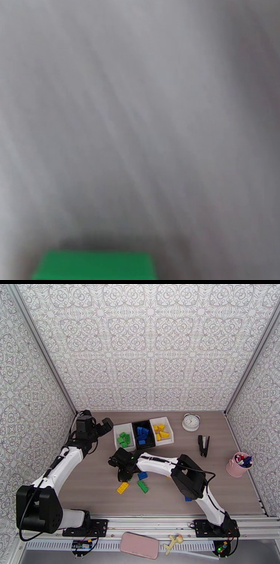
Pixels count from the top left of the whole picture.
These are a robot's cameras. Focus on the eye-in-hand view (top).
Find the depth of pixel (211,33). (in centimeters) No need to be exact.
9 centimeters
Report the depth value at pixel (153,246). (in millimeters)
96 millimeters
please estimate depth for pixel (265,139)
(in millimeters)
97 millimeters
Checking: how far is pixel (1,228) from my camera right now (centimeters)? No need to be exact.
9 centimeters
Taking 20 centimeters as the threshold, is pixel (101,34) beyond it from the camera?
No
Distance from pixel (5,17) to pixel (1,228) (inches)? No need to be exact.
3 inches
